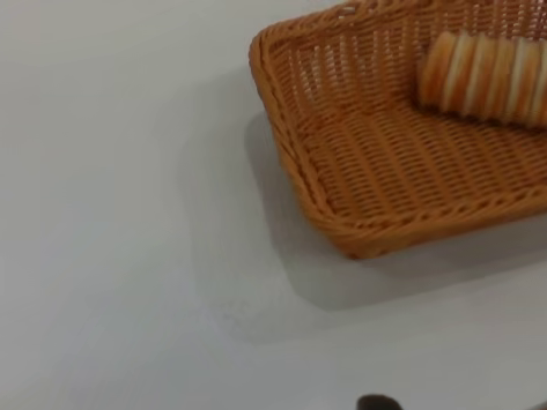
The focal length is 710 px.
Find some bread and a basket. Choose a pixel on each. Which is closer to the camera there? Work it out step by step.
Bread: pixel (516, 77), depth ≈ 53.9 cm
Basket: pixel (377, 218), depth ≈ 44.1 cm
Compare the depths: 44.1 < 53.9
Answer: basket
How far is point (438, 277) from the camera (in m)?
0.531
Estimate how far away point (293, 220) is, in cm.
55.9
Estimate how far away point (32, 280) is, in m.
0.537
